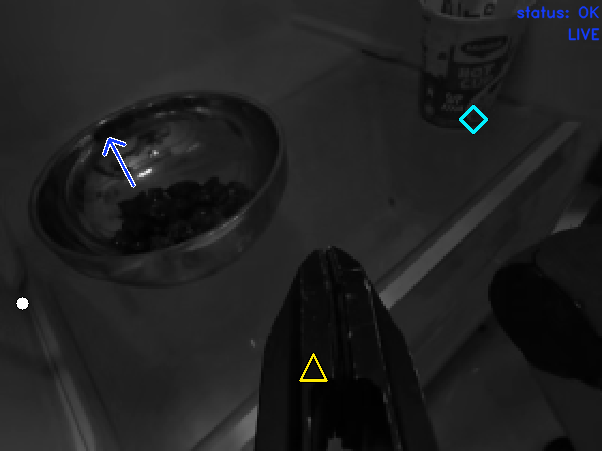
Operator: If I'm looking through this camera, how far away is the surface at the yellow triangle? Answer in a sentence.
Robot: By my estimate, the surface at the yellow triangle is 0.066 m from the camera.
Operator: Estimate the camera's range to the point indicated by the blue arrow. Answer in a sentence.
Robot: Along the camera's viewing axis, the point indicated by the blue arrow is 0.290 m out.
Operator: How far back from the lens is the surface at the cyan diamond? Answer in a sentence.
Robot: The camera sees the surface at the cyan diamond at a depth of 0.344 m.
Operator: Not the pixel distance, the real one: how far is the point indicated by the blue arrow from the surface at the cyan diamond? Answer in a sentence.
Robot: The estimated distance from the surface at the cyan diamond to the point indicated by the blue arrow is 0.312 m.
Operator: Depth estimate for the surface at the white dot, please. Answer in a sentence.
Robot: The distance from the camera to the surface at the white dot is 0.274 m.
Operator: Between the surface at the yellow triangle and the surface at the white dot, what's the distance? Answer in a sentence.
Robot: The straight-line distance between the surface at the yellow triangle and the surface at the white dot is 0.297 m.
